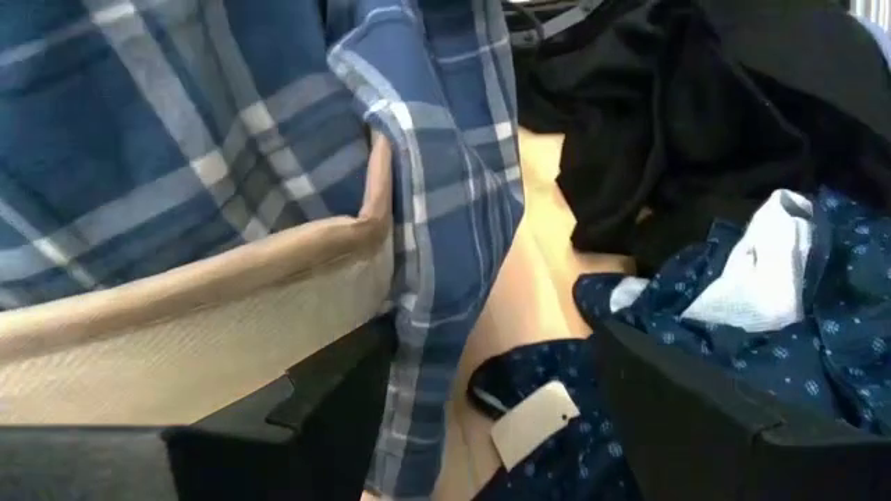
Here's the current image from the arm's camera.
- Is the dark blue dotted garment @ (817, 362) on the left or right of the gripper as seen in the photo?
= right
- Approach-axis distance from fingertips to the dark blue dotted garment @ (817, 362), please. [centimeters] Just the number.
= 4.0
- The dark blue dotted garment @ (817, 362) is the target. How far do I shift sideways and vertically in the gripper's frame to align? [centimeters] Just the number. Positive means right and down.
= 12.1, 3.5
